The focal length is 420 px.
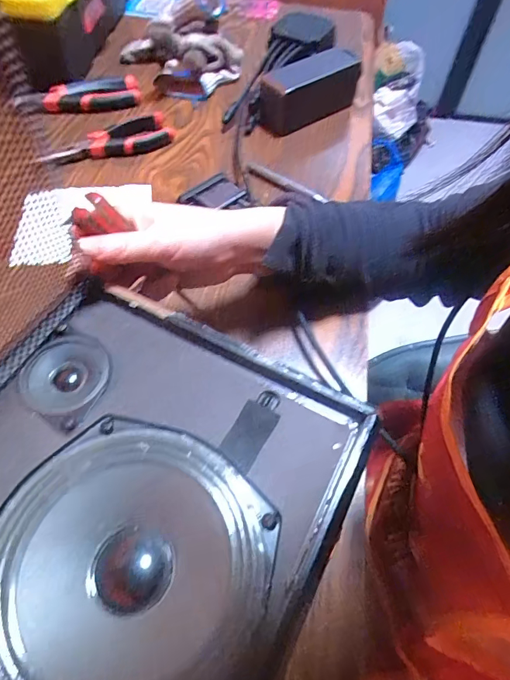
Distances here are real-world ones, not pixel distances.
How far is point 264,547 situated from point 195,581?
35 millimetres

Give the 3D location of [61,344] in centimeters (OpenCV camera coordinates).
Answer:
(-11.7, 0.3, 25.7)

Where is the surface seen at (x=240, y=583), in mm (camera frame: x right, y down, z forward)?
(-7, 109, 190)

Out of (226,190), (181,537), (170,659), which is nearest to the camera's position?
(170,659)

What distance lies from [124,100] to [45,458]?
0.484 metres

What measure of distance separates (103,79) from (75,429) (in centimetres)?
50.7

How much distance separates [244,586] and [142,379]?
121mm

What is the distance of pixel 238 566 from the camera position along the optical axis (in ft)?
0.640

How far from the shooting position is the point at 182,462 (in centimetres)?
22.1

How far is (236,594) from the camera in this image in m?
0.188

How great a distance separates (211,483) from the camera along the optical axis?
0.215m

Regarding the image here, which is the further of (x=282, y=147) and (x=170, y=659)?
(x=282, y=147)

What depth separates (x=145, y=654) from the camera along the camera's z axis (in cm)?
18.1

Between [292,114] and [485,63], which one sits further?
[485,63]

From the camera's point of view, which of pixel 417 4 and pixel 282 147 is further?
pixel 417 4

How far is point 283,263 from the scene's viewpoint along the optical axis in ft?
1.055

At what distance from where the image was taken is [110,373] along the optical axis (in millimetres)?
248

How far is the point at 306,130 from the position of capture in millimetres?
517

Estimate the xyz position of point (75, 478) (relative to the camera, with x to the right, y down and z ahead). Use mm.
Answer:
(-91, 70, 215)

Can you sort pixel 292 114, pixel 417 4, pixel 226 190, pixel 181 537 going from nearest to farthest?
pixel 181 537 → pixel 226 190 → pixel 292 114 → pixel 417 4

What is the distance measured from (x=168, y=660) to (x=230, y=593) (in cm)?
3.5

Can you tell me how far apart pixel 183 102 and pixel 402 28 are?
1041 mm

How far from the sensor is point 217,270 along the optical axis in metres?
0.306
